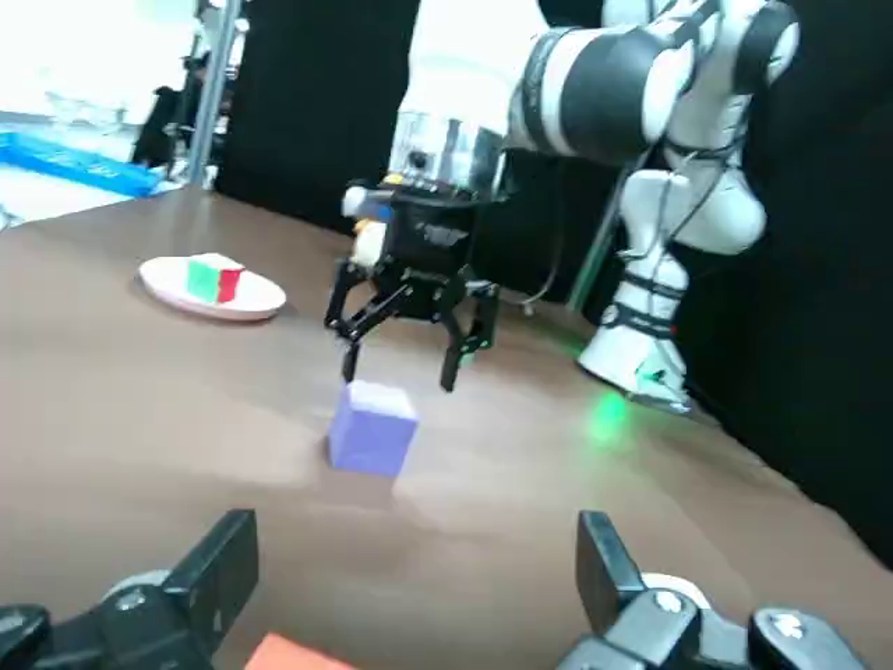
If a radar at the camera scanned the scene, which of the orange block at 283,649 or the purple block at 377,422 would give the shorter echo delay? The orange block
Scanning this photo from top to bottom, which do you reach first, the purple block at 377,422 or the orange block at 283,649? The purple block
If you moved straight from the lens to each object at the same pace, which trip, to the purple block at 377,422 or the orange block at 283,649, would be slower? The purple block
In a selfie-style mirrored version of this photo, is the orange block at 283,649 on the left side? No
